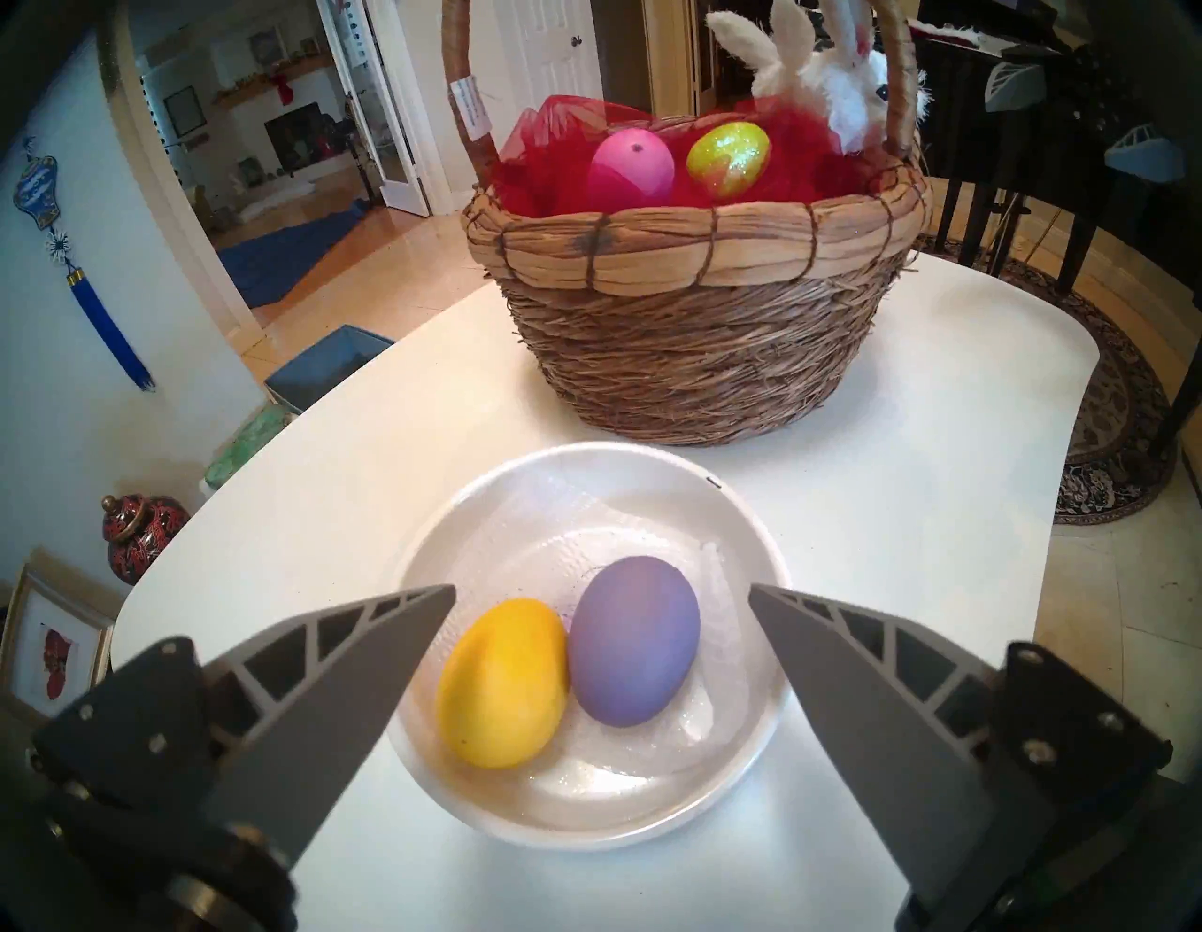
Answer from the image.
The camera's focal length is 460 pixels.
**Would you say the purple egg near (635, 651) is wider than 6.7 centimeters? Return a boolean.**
false

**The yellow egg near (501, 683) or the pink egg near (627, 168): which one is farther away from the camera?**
pink egg

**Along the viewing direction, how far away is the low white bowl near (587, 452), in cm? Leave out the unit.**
18.7

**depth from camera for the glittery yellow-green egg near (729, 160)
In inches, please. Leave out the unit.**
7.9

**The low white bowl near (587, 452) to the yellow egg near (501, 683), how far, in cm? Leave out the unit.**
9.3

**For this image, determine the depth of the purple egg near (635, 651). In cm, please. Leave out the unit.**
13.1

